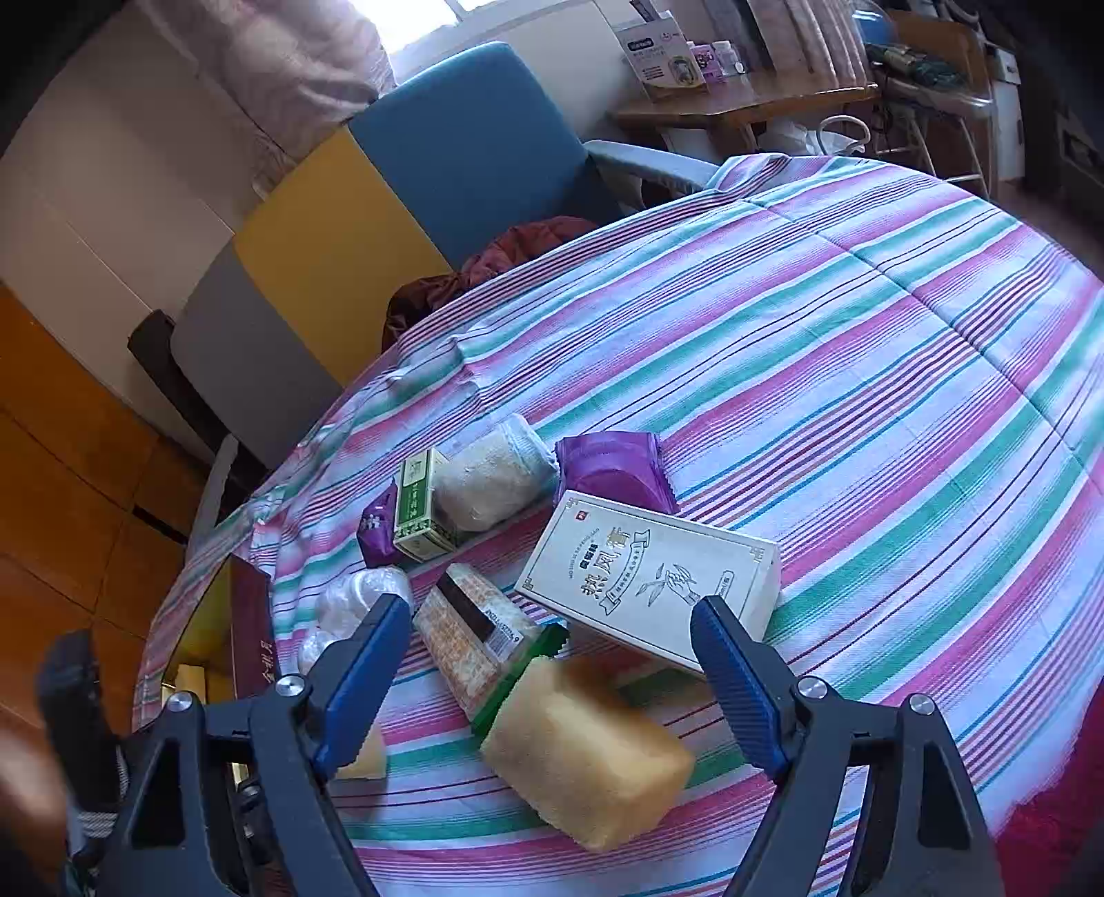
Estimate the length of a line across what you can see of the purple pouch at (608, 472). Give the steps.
True span ~ 5.4 cm
Edge pixels: (560, 472), (664, 472)
Span in the image = 664 - 560 = 104 px
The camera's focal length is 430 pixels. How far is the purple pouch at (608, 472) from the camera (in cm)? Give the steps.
Depth = focal length * true span / span in the image = 430 * 5.4 / 104 = 22.3 cm
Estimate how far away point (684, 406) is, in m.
0.244
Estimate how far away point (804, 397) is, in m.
0.205
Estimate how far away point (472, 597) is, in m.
0.208
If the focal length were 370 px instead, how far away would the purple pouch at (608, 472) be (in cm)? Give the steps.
Depth = focal length * true span / span in the image = 370 * 5.4 / 104 = 19.2 cm
